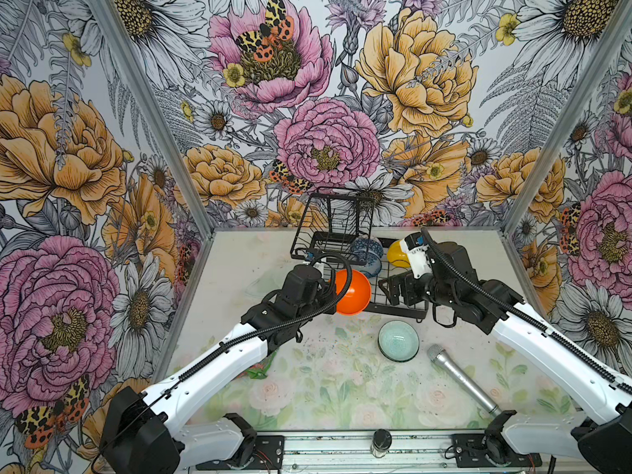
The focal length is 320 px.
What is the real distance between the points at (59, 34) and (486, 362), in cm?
125.1
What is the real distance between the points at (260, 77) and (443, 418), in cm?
102.8
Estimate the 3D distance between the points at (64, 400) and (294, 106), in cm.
88.7
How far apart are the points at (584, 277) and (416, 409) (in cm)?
59.7
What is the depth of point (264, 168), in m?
1.076
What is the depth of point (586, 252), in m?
0.886
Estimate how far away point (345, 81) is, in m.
0.866
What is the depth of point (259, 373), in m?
0.827
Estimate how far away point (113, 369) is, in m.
0.767
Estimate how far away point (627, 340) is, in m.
0.757
